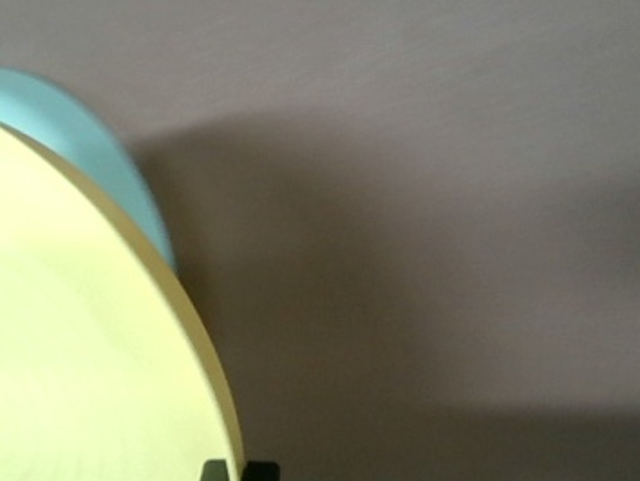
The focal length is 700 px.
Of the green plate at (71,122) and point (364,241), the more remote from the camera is the green plate at (71,122).
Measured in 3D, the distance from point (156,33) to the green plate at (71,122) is 4.8 cm.
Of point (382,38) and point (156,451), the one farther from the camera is point (382,38).
